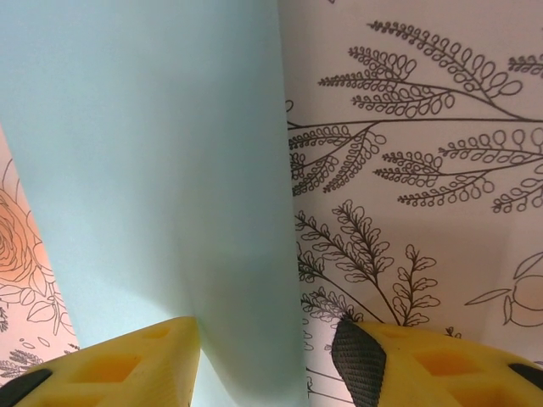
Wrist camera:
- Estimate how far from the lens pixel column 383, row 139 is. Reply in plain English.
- The distance from the camera to pixel column 383, row 139 is 0.068 m.
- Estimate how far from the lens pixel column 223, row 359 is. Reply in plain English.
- The distance from the camera to pixel column 223, row 359 is 0.098 m.
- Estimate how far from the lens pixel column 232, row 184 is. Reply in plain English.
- The distance from the camera to pixel column 232, row 184 is 0.079 m.
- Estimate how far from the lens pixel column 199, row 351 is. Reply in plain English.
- The distance from the camera to pixel column 199, row 351 is 0.094 m.
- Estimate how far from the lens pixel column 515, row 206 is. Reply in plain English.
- The distance from the camera to pixel column 515, row 206 is 0.066 m.
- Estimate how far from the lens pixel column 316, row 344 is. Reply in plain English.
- The distance from the camera to pixel column 316, row 344 is 0.092 m.
